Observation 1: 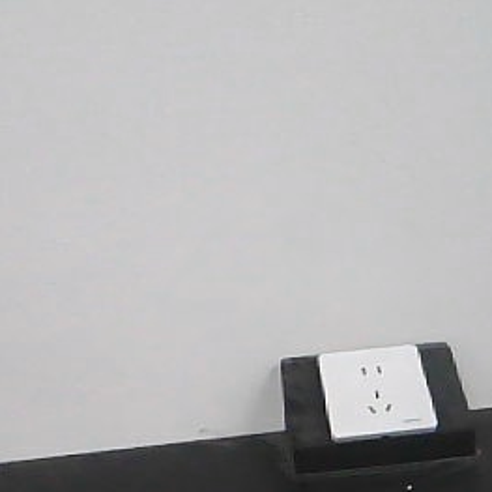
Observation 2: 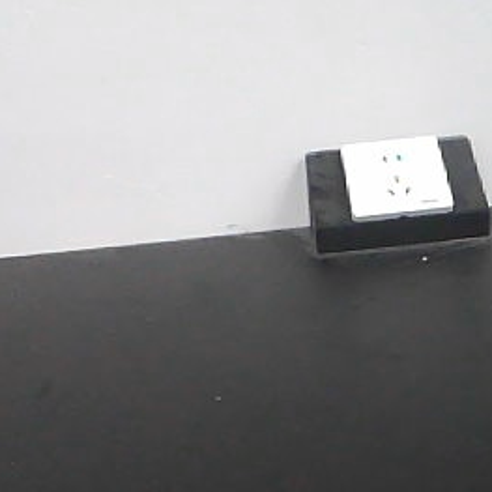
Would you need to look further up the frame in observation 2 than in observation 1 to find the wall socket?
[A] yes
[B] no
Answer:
A
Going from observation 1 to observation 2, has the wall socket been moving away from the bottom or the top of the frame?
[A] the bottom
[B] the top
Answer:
A
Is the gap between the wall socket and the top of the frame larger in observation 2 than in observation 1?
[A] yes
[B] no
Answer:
B
